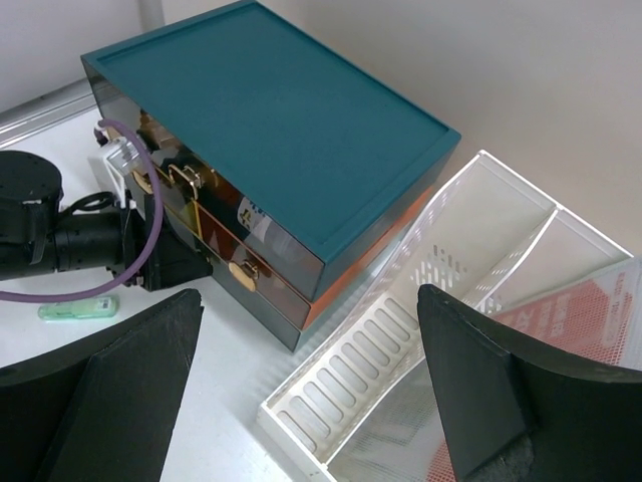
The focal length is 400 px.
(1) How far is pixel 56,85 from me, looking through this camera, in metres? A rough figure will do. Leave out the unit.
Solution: 0.74
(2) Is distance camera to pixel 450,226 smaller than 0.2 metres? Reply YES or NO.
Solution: NO
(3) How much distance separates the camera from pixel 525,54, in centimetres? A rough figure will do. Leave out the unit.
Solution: 38
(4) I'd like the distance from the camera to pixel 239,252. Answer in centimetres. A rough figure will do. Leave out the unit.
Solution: 42
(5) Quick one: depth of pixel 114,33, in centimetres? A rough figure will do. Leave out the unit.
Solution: 78
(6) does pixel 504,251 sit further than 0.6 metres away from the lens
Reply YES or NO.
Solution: NO
